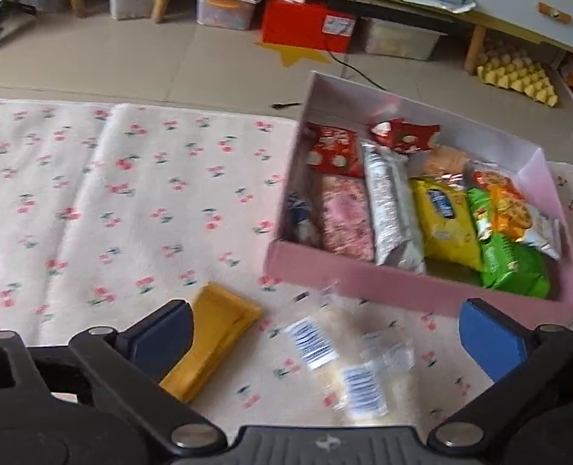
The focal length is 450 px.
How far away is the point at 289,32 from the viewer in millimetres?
1017

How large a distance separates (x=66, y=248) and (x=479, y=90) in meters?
1.13

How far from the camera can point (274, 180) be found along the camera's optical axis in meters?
0.36

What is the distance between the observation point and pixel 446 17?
0.97 m

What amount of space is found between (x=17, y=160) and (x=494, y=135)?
43.7 cm

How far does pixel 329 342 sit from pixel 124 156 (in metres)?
0.22

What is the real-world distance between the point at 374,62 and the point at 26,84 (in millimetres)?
847

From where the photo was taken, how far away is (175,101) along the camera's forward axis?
870 millimetres

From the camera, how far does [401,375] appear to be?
0.24 meters

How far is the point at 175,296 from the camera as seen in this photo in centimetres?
28.5

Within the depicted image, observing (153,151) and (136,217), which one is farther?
(153,151)

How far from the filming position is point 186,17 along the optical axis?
1.06 m

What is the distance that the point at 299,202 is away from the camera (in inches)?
12.30

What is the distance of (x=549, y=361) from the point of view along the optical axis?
7.6cm

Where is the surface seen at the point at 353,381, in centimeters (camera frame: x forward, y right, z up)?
(23.9, 3.6, -8.3)

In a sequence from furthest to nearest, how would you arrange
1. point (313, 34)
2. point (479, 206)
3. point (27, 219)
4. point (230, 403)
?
point (313, 34)
point (479, 206)
point (27, 219)
point (230, 403)

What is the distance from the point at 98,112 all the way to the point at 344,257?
0.26m

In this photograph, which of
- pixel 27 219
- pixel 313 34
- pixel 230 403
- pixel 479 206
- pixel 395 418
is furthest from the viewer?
pixel 313 34

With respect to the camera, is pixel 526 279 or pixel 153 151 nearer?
pixel 526 279

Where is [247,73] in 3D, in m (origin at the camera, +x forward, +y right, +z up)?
(0.960, -0.091, 0.354)

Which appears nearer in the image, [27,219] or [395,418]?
[395,418]

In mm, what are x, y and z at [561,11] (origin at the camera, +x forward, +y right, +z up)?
(902, 707, 568)

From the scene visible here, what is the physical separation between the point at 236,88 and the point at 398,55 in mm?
468
